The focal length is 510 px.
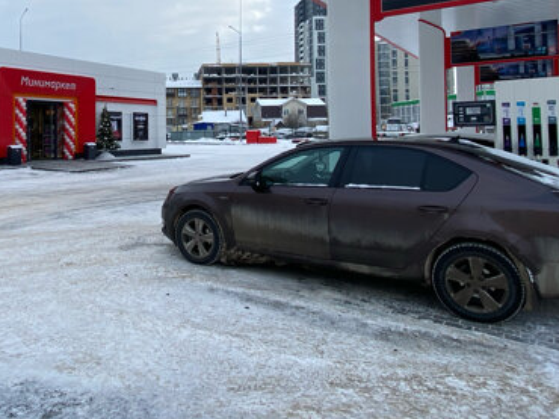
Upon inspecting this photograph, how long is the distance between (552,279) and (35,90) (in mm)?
21859

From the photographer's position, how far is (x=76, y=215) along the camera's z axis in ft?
28.8

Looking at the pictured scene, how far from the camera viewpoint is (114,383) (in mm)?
3117

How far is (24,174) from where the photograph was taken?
16.9 metres

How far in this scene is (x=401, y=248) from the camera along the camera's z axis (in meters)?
4.54

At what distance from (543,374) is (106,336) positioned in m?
2.83

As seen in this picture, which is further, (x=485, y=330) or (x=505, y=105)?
(x=505, y=105)

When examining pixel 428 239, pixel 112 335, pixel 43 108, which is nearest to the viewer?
pixel 112 335

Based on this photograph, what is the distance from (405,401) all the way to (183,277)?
8.56ft

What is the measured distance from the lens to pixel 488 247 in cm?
433

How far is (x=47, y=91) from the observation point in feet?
70.6

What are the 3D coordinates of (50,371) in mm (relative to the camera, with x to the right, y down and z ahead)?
(-1440, 994, 3194)

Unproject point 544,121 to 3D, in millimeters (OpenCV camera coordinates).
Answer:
(4795, -1731, 10283)

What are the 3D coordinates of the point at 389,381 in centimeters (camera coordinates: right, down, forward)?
(61, 98, 342)

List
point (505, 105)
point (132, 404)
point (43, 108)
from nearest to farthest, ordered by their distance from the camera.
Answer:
point (132, 404), point (505, 105), point (43, 108)

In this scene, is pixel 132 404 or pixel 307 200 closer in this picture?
pixel 132 404

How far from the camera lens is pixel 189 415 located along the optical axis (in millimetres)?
2871

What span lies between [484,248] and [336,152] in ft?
4.82

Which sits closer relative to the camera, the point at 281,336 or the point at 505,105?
the point at 281,336

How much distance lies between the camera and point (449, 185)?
14.5ft

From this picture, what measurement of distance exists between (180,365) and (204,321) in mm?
738

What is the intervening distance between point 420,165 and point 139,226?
15.4 ft

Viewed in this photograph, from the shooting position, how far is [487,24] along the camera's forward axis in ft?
61.2
